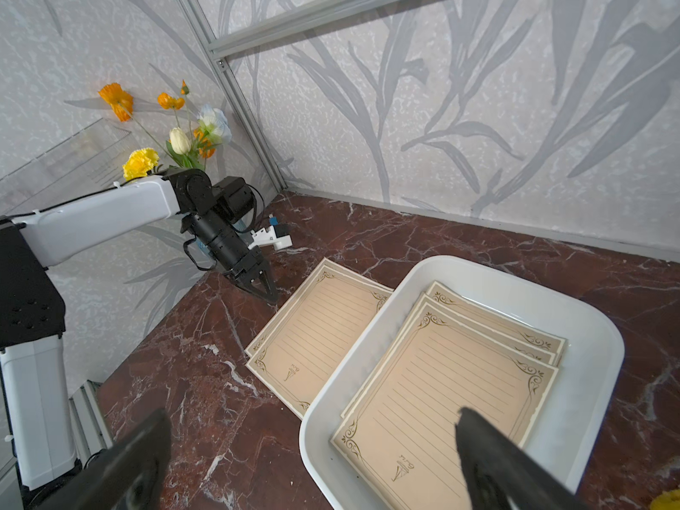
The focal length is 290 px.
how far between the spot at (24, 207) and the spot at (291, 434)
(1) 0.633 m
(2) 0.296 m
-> 1
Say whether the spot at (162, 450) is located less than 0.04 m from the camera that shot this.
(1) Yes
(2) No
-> 2
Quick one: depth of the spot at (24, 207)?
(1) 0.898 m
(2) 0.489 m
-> 2
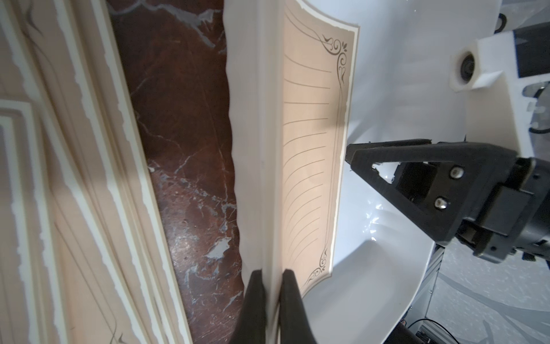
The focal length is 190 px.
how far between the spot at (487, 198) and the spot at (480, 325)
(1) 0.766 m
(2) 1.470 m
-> 1
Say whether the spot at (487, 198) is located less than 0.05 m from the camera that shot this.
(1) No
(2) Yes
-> 1
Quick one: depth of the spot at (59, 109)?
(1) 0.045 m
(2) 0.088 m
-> 2
